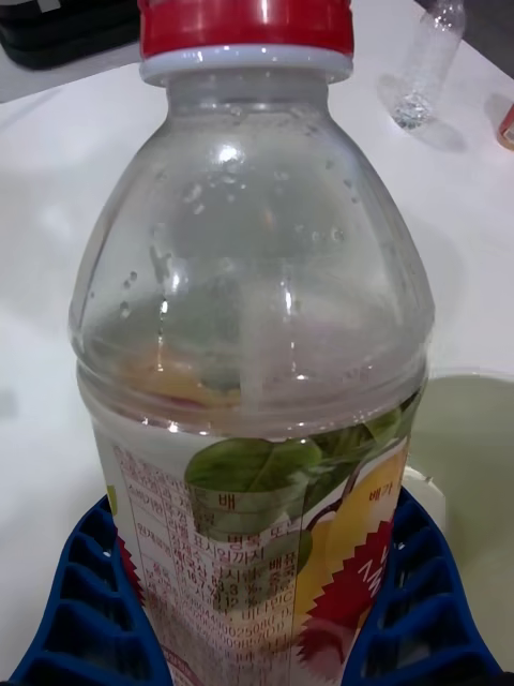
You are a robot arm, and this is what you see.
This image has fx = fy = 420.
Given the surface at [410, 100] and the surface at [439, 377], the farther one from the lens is the surface at [410, 100].
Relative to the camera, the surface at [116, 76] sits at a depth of 78.7 cm.
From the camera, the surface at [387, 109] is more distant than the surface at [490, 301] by 16.7 cm.
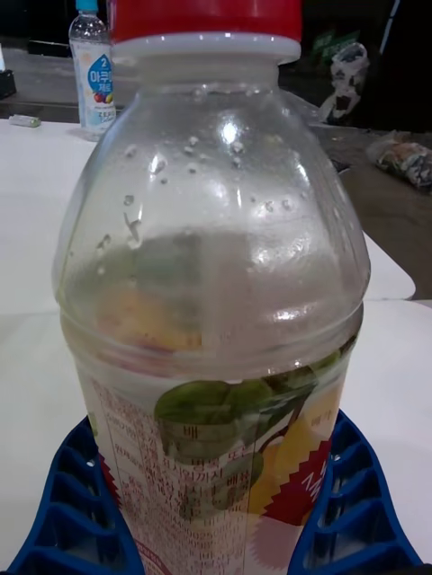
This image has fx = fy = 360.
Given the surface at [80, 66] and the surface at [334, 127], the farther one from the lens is the surface at [334, 127].
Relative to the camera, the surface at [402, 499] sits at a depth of 18.7 cm.
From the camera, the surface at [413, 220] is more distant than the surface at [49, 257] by 202.3 cm.
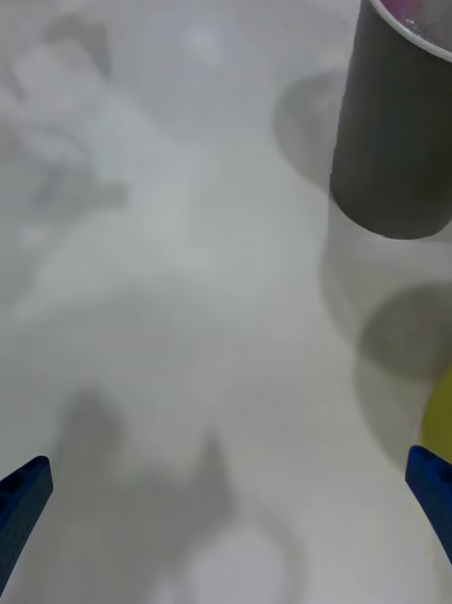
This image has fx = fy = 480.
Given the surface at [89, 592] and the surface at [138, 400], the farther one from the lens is the surface at [138, 400].
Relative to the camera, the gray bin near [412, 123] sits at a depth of 39.5 cm.
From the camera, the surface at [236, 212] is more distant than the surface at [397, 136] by 12.6 cm.
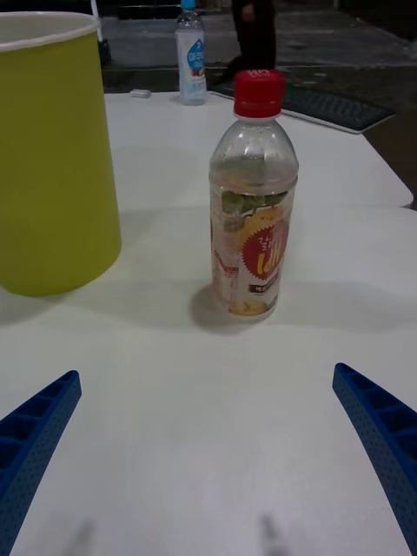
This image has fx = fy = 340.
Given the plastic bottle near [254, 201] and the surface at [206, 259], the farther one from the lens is the surface at [206, 259].
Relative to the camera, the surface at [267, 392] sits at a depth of 28.0 cm.
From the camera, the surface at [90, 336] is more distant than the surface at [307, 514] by 11.4 cm.
